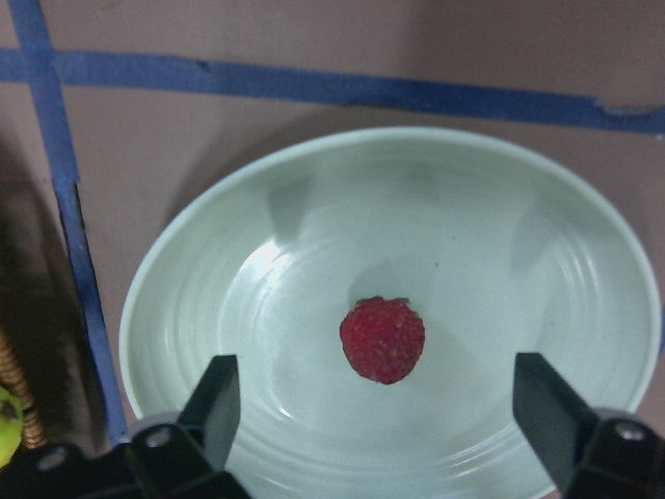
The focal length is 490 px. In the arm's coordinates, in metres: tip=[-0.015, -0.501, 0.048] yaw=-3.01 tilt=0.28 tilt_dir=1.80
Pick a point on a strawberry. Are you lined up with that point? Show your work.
Strawberry: pixel (381, 333)
Spot straight below the gripper: (373, 347)
Offset right in the picture ≈ 0.003 m
Offset up in the picture ≈ 0.005 m
Picture right, in the arm's axes = (cos(yaw), sin(yaw)) = (cos(-3.01), sin(-3.01)) = (-0.991, -0.131)
Picture up, in the arm's axes = (-sin(yaw), cos(yaw)) = (0.131, -0.991)
Move = offset right · picture right + offset up · picture up = 0.003 · (-0.991, -0.131) + 0.005 · (0.131, -0.991) = (-0.002, -0.005) m
New position = tip + move = (-0.015, -0.501) + (-0.002, -0.005) = (-0.017, -0.506) m
Distance to move = √((-0.002)² + (-0.005)²) = 0.005 m
Lined up (within 0.02 m)? 0.005 < 0.02, so yes
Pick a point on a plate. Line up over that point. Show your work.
Plate: pixel (511, 257)
Spot straight below the gripper: (373, 347)
Offset right in the picture ≈ 0.051 m
Offset up in the picture ≈ 0.022 m
Picture right, in the arm's axes = (cos(yaw), sin(yaw)) = (cos(-3.01), sin(-3.01)) = (-0.991, -0.131)
Picture up, in the arm's axes = (-sin(yaw), cos(yaw)) = (0.131, -0.991)
Move = offset right · picture right + offset up · picture up = 0.051 · (-0.991, -0.131) + 0.022 · (0.131, -0.991) = (-0.048, -0.028) m
New position = tip + move = (-0.015, -0.501) + (-0.048, -0.028) = (-0.063, -0.529) m
Distance to move = √((-0.048)² + (-0.028)²) = 0.056 m
Already lined up (within 0.02 m)? 0.056 ≥ 0.02, so no
